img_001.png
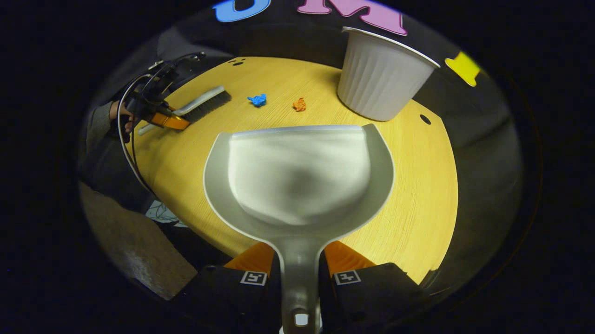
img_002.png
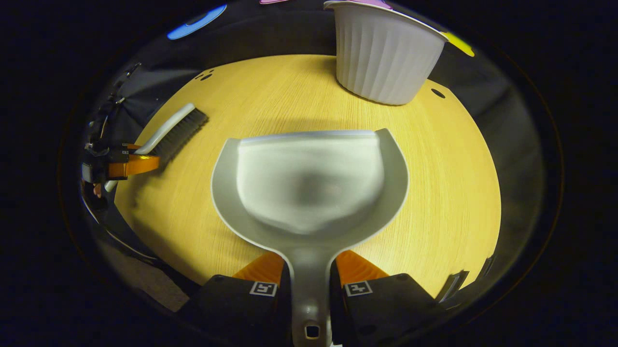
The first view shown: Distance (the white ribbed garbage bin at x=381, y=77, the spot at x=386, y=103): 2.6in
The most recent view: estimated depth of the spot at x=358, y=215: 6.0in
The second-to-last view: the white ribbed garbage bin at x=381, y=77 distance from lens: 7.4in
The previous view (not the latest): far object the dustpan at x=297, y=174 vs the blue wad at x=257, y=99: the blue wad
